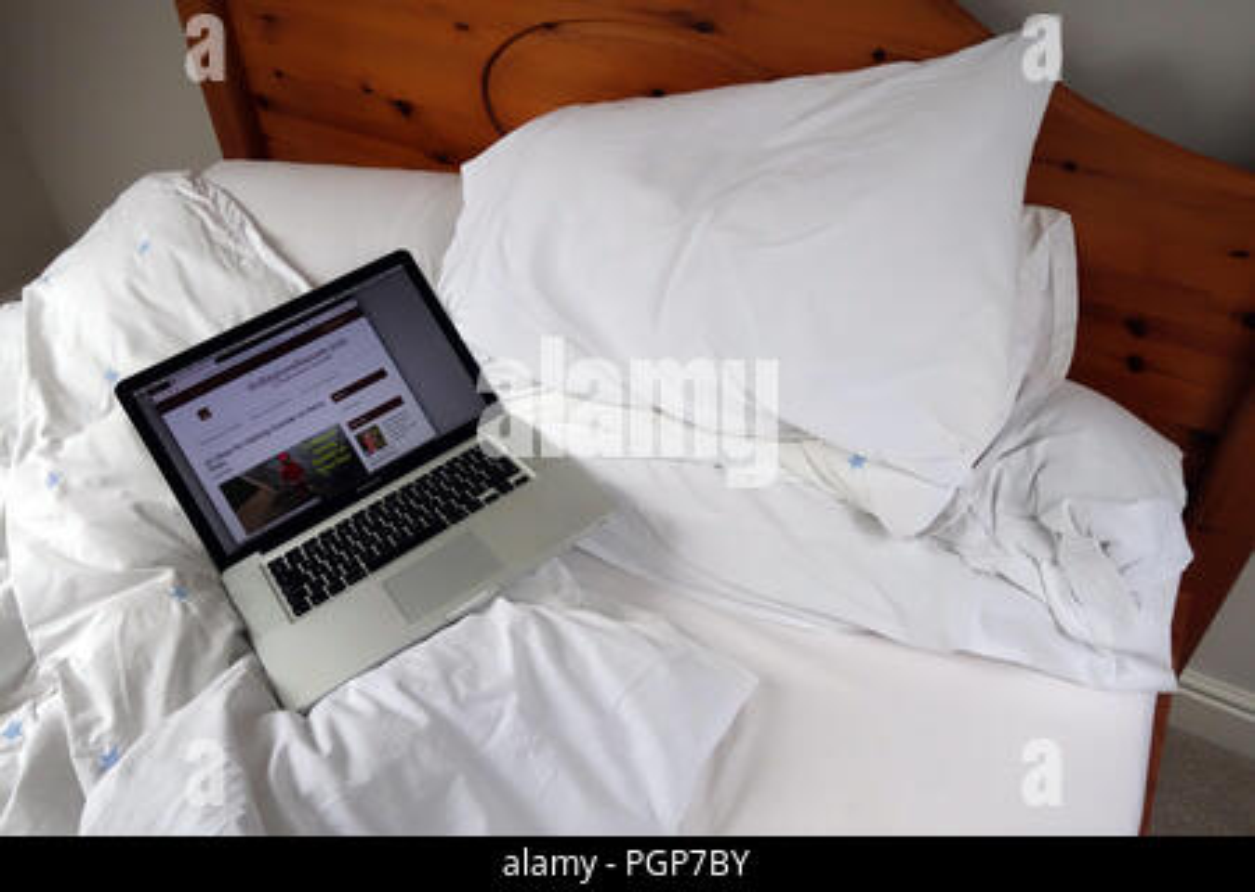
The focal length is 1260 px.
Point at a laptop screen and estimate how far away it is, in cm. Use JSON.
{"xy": [308, 405], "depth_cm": 134.7}
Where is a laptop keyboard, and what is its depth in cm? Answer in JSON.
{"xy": [391, 528], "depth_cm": 131.9}
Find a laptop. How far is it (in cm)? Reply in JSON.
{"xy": [352, 475], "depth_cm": 135.6}
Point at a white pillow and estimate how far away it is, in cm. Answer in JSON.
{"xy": [776, 243], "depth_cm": 123.8}
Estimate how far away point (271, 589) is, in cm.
127.0
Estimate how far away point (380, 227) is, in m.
1.55
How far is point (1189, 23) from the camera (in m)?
1.24
